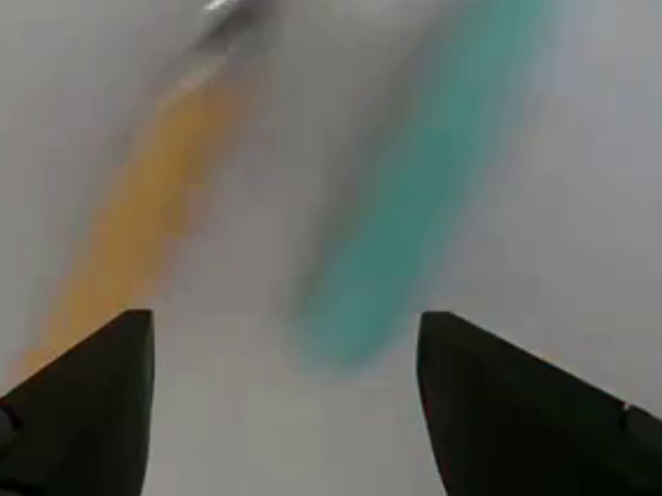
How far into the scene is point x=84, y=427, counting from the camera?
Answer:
6.8 cm.
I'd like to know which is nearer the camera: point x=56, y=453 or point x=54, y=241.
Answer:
Point x=56, y=453.
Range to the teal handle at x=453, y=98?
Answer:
15.8 cm.
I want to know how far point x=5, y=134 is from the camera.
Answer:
15.3 cm.
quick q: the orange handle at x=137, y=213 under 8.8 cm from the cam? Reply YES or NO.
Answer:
NO.
